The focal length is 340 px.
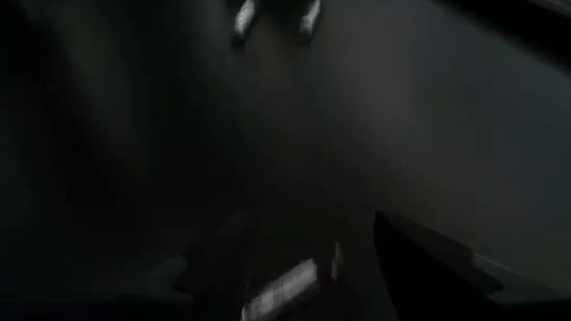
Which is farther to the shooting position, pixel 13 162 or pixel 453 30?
pixel 453 30

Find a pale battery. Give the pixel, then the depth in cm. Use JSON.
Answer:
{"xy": [278, 293], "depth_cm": 12.2}

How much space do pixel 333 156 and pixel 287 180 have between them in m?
0.027

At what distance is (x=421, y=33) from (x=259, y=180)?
0.172 m

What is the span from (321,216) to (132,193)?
0.271 feet

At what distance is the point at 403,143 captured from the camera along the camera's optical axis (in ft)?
0.571

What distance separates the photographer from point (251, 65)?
0.692 feet

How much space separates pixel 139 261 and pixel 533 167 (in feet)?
0.606

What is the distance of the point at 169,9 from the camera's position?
9.82 inches

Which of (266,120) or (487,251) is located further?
(266,120)

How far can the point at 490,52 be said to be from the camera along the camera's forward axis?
233 millimetres

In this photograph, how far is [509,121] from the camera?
0.618ft

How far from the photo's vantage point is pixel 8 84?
189 mm

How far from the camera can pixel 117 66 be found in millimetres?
204

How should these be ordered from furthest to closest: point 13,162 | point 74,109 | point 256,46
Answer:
point 256,46 > point 74,109 > point 13,162

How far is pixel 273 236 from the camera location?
0.137 meters

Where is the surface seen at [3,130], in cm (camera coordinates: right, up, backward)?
(-14.1, 1.5, -16.7)

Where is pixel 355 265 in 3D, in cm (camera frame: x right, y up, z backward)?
(2.7, -4.0, -13.1)
